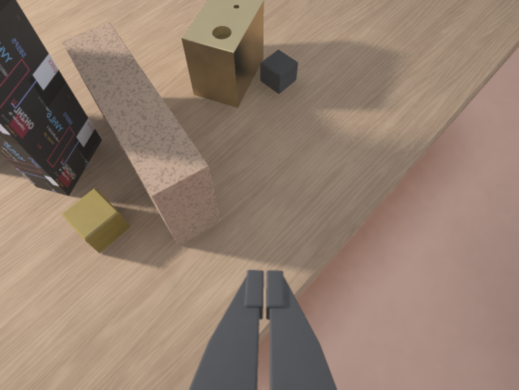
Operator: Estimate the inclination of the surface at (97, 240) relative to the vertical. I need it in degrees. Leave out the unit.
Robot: 0
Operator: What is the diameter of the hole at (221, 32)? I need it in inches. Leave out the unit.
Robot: 0.6
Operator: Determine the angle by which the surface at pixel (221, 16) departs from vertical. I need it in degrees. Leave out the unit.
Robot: 90
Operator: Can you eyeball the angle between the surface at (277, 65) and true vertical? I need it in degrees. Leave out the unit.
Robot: 90
